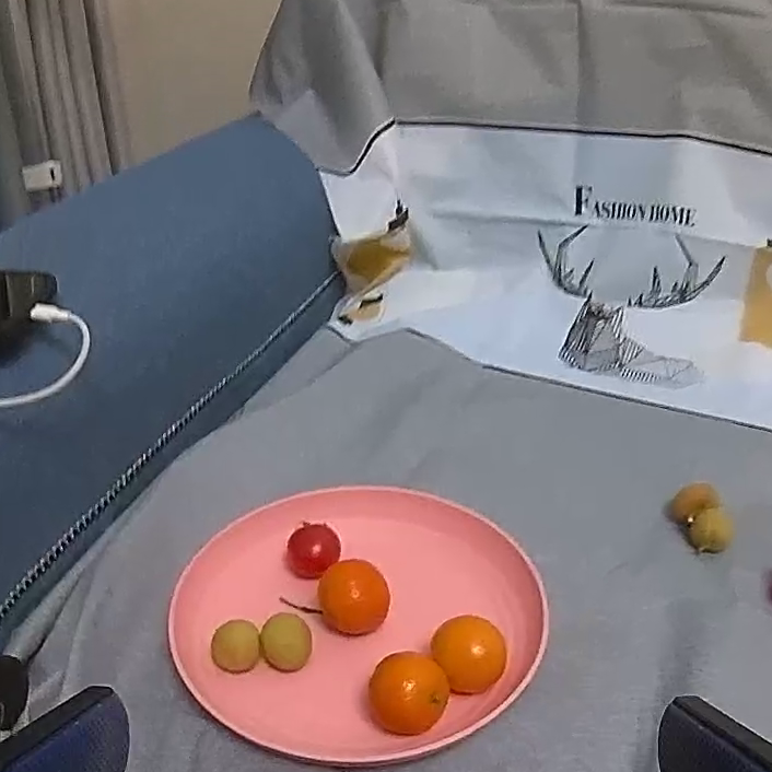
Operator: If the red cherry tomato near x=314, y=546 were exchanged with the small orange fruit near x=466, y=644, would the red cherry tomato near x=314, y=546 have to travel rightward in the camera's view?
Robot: Yes
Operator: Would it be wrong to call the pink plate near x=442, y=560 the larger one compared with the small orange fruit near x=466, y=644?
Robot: No
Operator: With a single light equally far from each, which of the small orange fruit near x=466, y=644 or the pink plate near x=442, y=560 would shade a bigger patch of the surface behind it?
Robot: The pink plate
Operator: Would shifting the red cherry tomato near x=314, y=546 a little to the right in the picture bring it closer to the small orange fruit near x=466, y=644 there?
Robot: Yes
